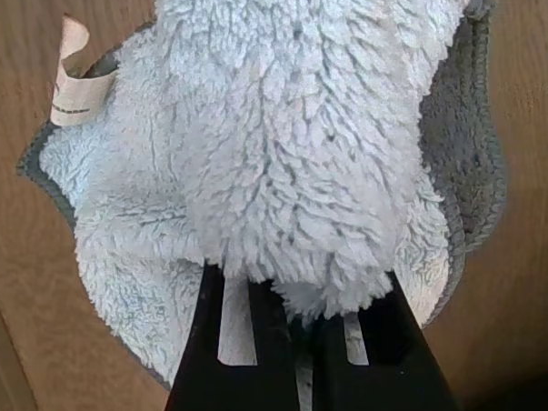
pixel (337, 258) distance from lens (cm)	9.5
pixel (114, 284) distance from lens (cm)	13.2
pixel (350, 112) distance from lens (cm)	9.7
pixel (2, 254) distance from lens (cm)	47.3
